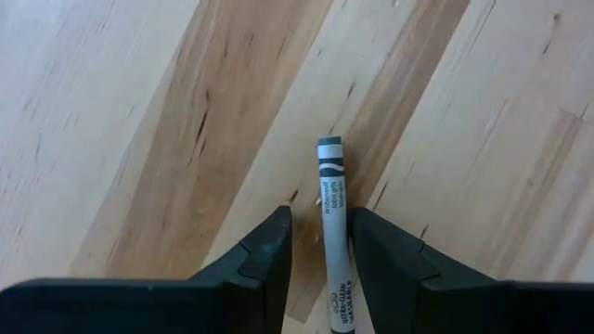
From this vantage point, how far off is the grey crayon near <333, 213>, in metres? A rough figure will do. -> 0.10
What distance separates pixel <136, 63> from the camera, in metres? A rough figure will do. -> 0.11
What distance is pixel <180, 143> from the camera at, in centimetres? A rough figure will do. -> 11
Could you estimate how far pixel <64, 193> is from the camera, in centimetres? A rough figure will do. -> 11
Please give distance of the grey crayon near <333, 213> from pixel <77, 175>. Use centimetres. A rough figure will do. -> 9
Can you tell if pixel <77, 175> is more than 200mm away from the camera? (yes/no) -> no
